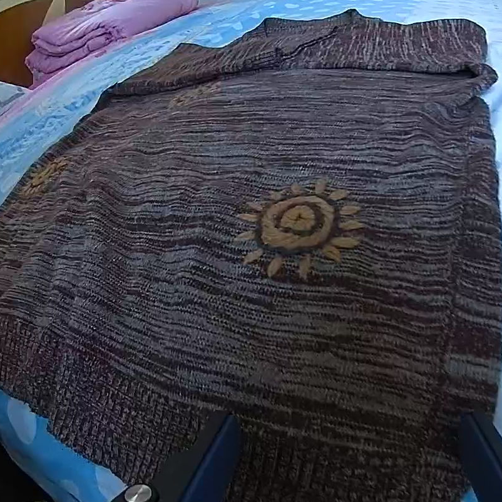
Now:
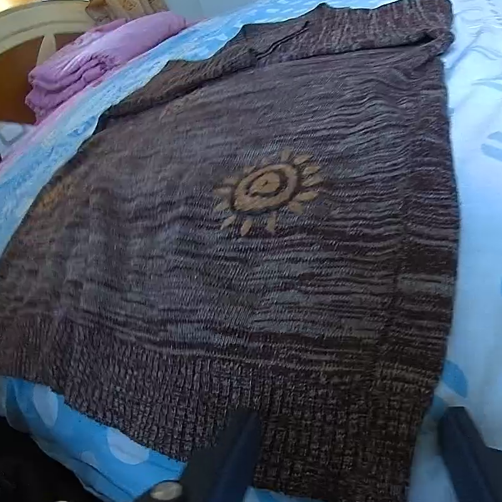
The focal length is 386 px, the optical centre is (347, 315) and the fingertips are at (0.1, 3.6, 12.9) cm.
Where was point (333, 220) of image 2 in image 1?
[374, 277]
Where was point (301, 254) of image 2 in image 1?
[338, 311]
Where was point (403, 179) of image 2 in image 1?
[452, 241]
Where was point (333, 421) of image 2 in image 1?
out of view
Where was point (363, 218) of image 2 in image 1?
[408, 280]
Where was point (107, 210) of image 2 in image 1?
[107, 211]
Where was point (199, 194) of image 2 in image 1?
[220, 216]
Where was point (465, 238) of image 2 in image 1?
out of view
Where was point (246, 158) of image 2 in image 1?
[273, 181]
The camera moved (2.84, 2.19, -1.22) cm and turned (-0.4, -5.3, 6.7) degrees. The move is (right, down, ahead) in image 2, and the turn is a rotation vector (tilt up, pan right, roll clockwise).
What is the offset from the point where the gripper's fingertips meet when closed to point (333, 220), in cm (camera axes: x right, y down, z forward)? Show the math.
Match in image 1: (374, 277)
Lens distortion: small
With the camera's turn undone = (374, 277) rotated by (0.4, 5.3, -6.7) degrees = (405, 269)
Disparity in x = 405 - 333 = 72 px
Pixels from centre = 405 - 347 = 58 px
Depth = (focal length * move right - pixels from centre * move ahead) / disparity = (386 * 2.84 - 58 * (-1.22)) / 72 = (1096.24 - (-70.76)) / 72 = 1167 / 72 = 16.2 cm
Right of the camera = (x - centre x) * depth / focal length = (333 - 347) * 16.2 / 386 = -0.6 cm
Down from the camera = (y - centre y) * depth / focal length = (220 - 315) * 16.2 / 386 = -4.0 cm
Offset = (right, down, depth) - fingertips = (-0.6, -4.0, 16.2) - (0.1, 3.6, 12.9) = (-0.7, -7.6, 3.3) cm
Is that point where the fingertips would close? no
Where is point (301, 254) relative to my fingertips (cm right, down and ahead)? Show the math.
Match in image 1: (338, 311)
Lens distortion: small
With the camera's turn undone = (338, 311) rotated by (0.4, 5.3, -6.7) degrees = (373, 307)
Disparity in x = 373 - 301 = 72 px
Pixels from centre = 373 - 347 = 26 px
Depth = (focal length * move right - pixels from centre * move ahead) / disparity = (386 * 2.84 - 26 * (-1.22)) / 72 = (1096.24 - (-31.72)) / 72 = 1127.96 / 72 = 15.7 cm
Right of the camera = (x - centre x) * depth / focal length = (301 - 347) * 15.7 / 386 = -1.9 cm
Down from the camera = (y - centre y) * depth / focal length = (254 - 315) * 15.7 / 386 = -2.5 cm
Offset = (right, down, depth) - fingertips = (-1.9, -2.5, 15.7) - (0.1, 3.6, 12.9) = (-2.0, -6.1, 2.8) cm
Is that point where the fingertips would close? no
